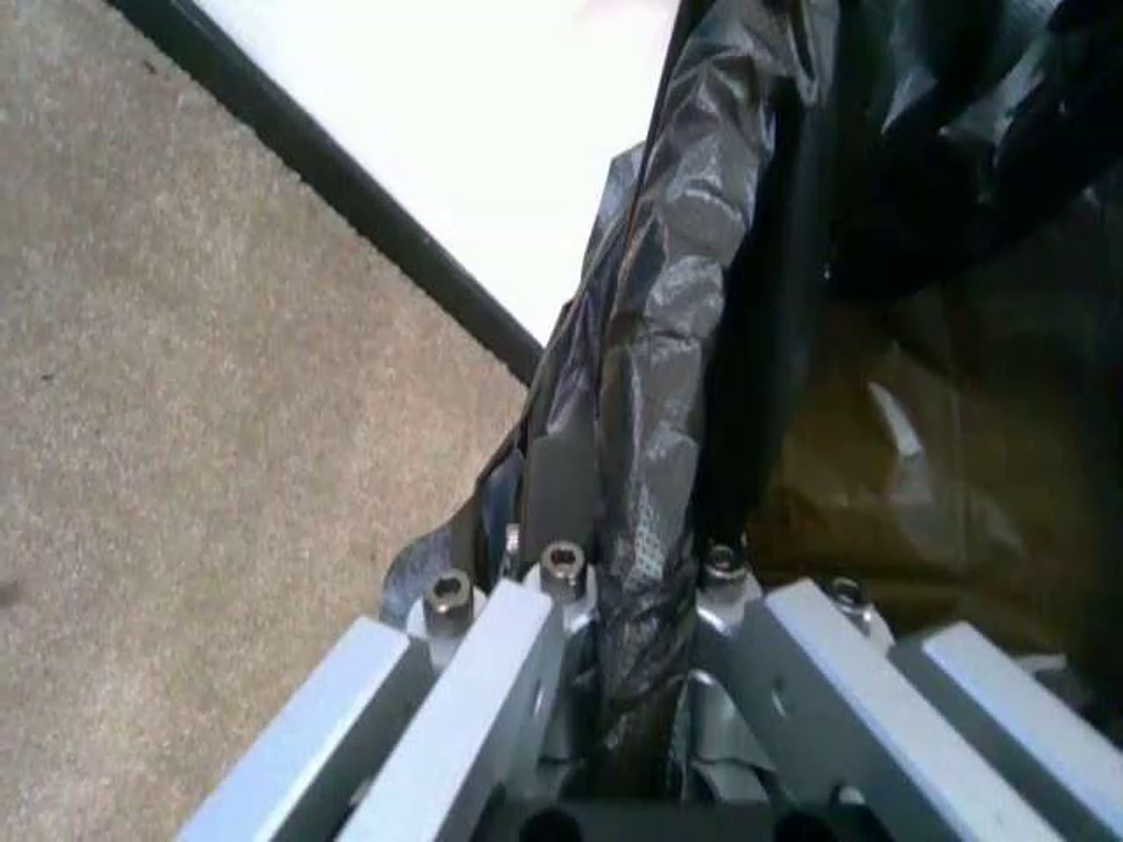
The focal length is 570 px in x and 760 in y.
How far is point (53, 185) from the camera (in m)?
0.368
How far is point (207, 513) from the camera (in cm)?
40.8
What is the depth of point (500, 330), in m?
0.614
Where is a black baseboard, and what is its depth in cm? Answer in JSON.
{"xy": [418, 262], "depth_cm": 55.7}
